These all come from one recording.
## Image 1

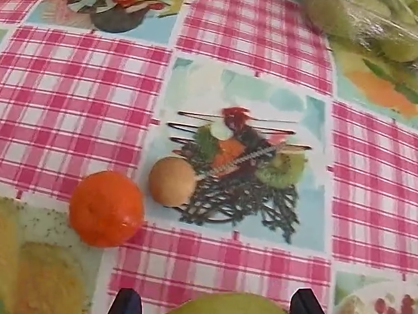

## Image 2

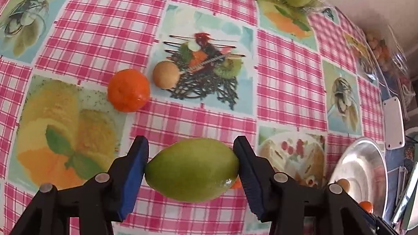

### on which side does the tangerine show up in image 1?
Left.

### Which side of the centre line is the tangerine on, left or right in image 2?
Left.

